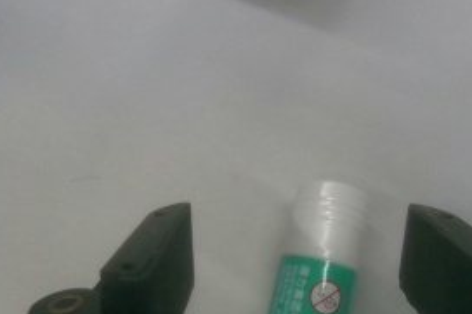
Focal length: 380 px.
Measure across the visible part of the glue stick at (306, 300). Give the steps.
Physical size ≈ 2.3 cm
Opposite edges: (274, 292), (348, 310)
Size in pixels = sqrt((348 - 274)^2 + (310 - 292)^2) = 76 px
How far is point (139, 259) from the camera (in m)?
0.072
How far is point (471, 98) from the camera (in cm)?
15.3
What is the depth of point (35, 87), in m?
0.188
